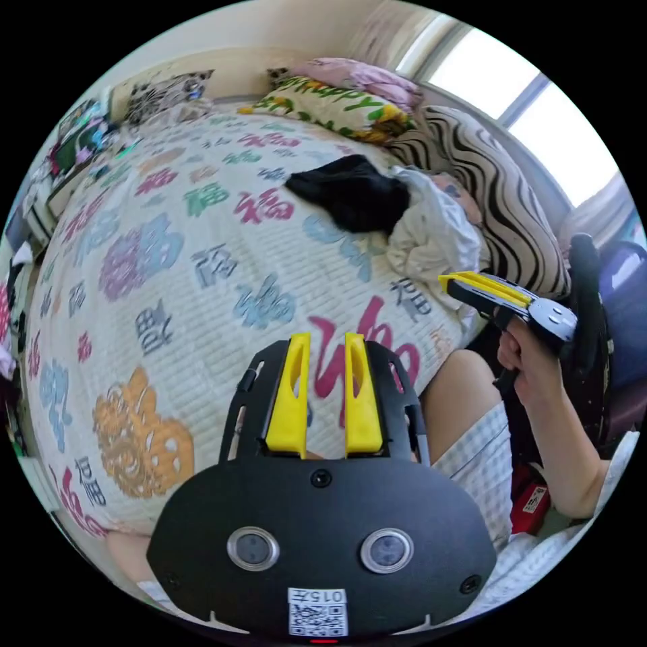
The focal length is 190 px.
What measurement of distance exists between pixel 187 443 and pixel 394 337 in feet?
1.165

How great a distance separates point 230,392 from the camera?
217 mm

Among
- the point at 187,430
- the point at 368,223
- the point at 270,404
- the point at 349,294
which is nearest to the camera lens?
the point at 270,404

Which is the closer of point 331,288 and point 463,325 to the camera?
point 331,288

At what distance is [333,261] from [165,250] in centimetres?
31.2

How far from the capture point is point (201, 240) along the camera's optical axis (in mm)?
270

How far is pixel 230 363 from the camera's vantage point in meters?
0.228

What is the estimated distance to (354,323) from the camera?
300mm

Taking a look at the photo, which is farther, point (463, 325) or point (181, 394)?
point (463, 325)

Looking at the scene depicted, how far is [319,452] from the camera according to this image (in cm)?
22.7

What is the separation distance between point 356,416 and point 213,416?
216mm

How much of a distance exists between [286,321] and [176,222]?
0.311 meters

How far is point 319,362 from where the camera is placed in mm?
264

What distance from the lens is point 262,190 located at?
0.341 meters

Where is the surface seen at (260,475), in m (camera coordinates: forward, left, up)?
(0.045, 0.020, -0.044)

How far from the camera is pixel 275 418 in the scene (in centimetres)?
7.0

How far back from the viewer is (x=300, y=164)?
0.420 m

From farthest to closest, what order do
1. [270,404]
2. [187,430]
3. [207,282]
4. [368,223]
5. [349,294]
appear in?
1. [368,223]
2. [349,294]
3. [207,282]
4. [187,430]
5. [270,404]

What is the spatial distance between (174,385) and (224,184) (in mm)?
435

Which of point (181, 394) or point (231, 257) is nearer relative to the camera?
point (181, 394)

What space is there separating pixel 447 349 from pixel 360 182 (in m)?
0.396

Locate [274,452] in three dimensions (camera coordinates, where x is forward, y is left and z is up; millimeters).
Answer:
(61, 19, -46)

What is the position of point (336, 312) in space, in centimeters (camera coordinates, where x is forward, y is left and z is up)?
(29.6, -1.6, 2.9)
